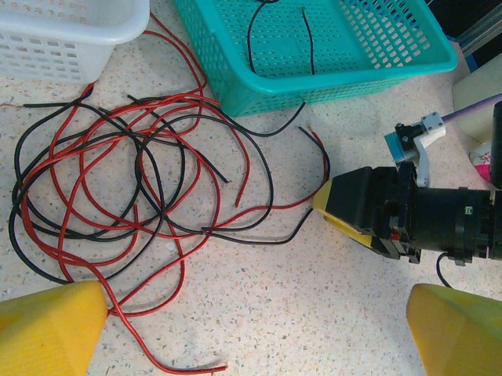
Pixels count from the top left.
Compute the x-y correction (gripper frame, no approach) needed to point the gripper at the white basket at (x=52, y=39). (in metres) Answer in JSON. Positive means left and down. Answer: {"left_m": 0.141, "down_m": -0.069}
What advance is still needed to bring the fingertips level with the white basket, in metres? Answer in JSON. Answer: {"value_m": 0.162}
